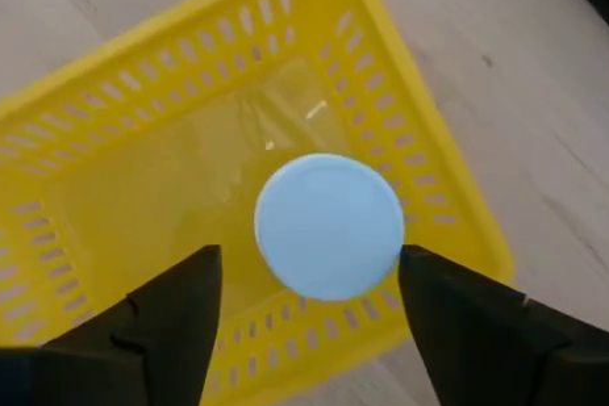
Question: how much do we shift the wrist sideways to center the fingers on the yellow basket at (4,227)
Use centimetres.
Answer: About 10.4 centimetres left.

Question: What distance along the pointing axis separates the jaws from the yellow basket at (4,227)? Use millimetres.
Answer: Estimated 40 millimetres.

